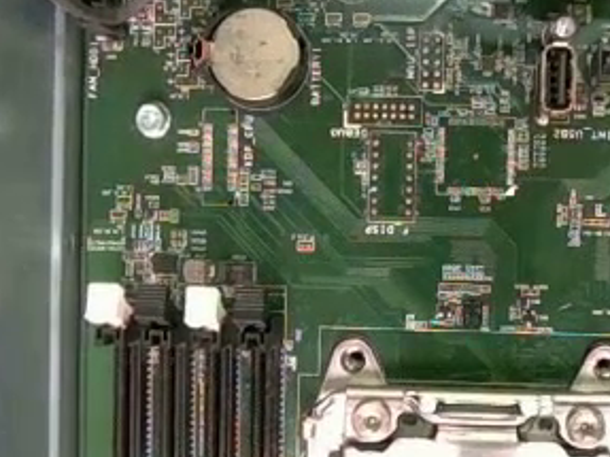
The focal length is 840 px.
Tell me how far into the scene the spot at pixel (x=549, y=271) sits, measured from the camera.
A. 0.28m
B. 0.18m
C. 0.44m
B
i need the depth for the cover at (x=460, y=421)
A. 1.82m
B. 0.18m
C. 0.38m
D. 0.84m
B
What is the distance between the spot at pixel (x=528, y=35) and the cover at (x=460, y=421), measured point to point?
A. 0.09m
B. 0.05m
A
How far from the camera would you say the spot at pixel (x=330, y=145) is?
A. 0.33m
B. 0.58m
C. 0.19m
C
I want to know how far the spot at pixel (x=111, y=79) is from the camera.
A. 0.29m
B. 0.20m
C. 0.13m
B
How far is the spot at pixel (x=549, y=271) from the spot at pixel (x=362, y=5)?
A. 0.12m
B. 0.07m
B
